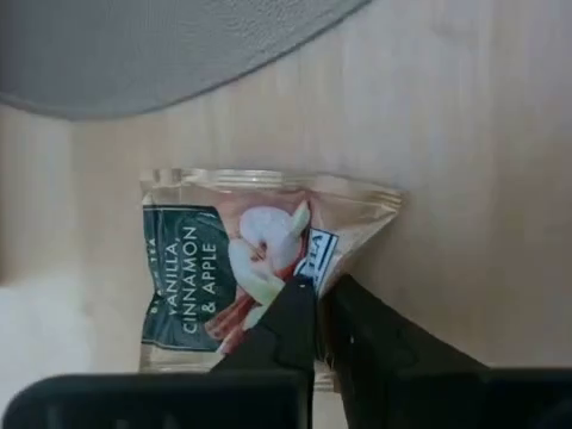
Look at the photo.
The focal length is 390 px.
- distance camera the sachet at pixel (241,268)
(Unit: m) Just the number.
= 0.108
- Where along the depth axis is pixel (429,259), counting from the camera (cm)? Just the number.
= 9.1
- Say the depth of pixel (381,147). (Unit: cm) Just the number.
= 9.0
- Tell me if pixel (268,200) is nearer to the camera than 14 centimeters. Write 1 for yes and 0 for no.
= 1
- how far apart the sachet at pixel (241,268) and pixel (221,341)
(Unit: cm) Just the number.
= 2.3
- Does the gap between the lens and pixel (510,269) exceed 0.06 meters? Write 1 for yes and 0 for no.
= 1
